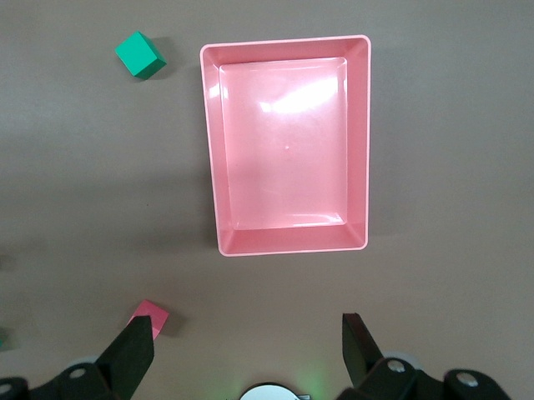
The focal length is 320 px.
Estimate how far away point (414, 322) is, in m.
0.668
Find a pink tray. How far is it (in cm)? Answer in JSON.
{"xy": [286, 102], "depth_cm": 56.3}
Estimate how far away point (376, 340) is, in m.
0.681
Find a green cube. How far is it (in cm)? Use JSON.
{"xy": [143, 60], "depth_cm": 50.4}
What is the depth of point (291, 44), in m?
0.467
